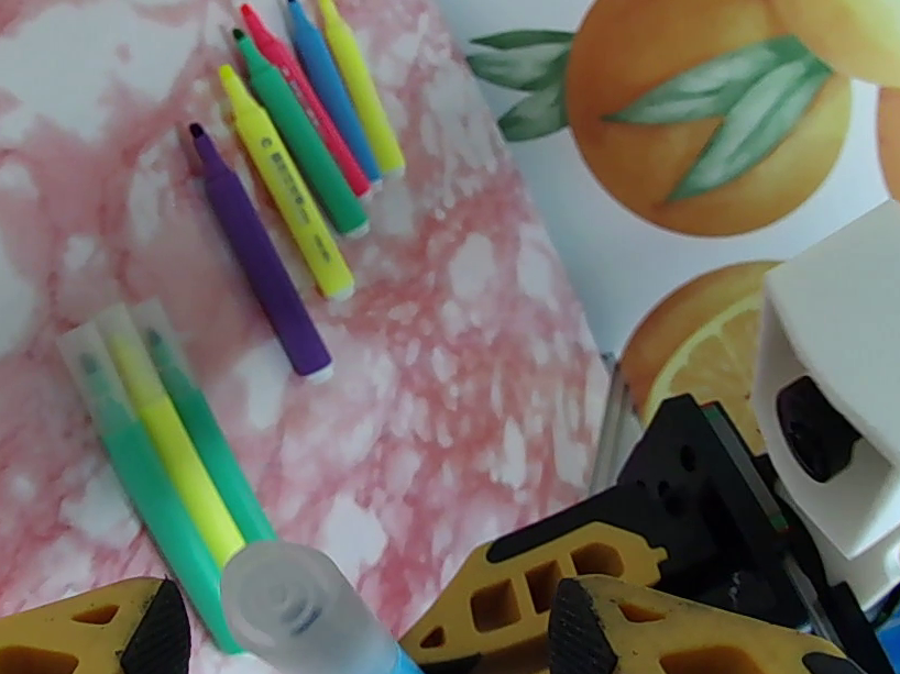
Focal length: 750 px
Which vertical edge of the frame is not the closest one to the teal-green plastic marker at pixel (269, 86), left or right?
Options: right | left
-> right
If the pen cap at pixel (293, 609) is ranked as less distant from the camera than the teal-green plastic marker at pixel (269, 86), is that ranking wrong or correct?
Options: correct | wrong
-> correct
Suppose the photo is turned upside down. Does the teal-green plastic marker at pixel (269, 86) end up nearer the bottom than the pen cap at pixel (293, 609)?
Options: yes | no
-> yes
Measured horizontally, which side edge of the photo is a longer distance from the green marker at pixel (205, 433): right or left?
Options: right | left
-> right
